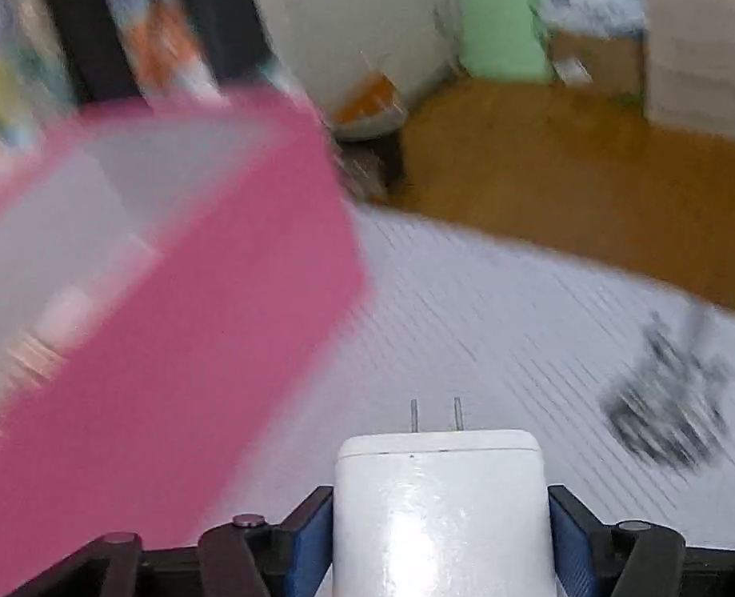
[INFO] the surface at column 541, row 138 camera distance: 183 cm
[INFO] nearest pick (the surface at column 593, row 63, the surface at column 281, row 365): the surface at column 281, row 365
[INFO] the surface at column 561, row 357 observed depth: 25 cm
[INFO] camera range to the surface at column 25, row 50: 74 cm
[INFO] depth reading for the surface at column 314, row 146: 25 cm
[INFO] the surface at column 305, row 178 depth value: 25 cm
